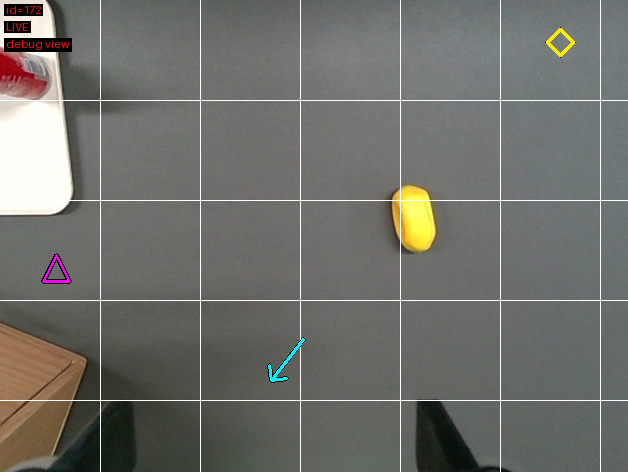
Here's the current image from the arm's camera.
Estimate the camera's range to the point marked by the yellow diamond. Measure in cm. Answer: 57.1cm.
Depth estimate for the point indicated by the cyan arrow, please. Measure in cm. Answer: It's 65.1cm away.
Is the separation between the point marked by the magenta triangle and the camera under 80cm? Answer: yes
